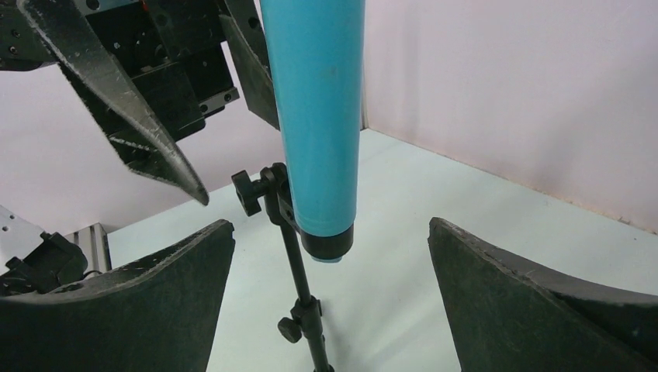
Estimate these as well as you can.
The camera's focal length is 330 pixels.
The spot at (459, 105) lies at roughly 728 millimeters from the camera.
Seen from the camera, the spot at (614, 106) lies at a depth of 504 millimeters.
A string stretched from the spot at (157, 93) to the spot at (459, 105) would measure 661 millimeters.
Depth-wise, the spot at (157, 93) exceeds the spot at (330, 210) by 54 millimeters.
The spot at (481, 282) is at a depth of 98 millimeters.
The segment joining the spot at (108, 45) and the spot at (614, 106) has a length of 644 millimeters.
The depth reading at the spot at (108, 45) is 185 millimeters.
